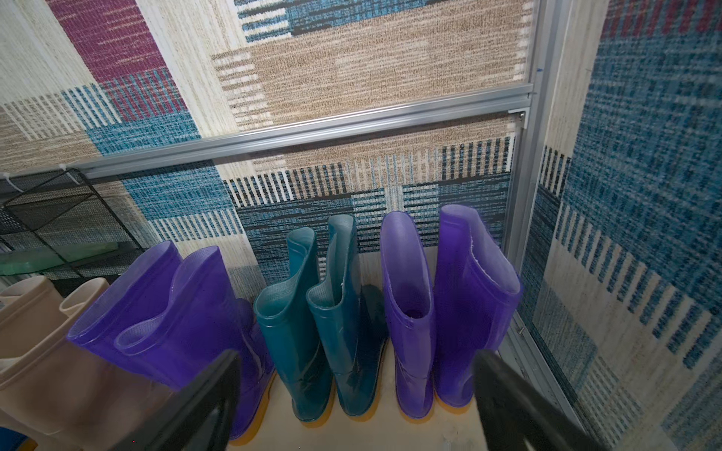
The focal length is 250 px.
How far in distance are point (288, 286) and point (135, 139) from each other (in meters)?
0.441

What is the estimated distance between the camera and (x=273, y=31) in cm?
37.7

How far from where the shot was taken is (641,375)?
28.0cm

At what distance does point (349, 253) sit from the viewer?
31.0cm

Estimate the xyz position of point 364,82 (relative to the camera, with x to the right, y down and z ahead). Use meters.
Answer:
(0.013, -0.210, 0.406)

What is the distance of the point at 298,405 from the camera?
372 millimetres

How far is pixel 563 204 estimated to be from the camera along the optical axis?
37.6 centimetres

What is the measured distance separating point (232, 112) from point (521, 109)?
1.542ft

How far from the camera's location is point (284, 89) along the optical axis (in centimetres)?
41.9

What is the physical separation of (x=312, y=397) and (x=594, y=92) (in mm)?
526

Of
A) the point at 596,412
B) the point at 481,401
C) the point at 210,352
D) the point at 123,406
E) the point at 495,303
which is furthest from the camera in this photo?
the point at 123,406

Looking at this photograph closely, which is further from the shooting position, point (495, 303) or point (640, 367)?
point (640, 367)

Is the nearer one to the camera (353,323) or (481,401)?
(481,401)

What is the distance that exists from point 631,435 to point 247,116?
0.680 metres

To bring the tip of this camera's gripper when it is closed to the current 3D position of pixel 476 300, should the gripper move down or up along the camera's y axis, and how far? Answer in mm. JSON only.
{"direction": "down", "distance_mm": 26}

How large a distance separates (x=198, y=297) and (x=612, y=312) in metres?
0.514

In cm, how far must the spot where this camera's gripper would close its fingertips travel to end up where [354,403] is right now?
34.1

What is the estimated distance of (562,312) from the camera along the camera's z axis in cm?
40.8

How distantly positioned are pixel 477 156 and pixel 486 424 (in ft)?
1.460

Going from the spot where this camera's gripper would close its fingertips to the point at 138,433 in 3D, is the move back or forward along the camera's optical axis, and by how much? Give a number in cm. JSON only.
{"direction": "back", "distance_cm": 3.5}

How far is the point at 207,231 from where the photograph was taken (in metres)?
0.582

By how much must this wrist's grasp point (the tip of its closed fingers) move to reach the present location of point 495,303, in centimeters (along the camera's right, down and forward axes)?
(13.1, 2.1, 14.6)

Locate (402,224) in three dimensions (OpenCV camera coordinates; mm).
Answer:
(59, 1, 331)

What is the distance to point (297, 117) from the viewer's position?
0.441 m

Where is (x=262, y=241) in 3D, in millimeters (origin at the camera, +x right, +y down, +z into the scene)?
(-219, 40, 587)

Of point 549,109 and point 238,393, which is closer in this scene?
point 238,393

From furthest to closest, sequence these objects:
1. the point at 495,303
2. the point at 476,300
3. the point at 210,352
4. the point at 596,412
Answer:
1. the point at 596,412
2. the point at 210,352
3. the point at 476,300
4. the point at 495,303
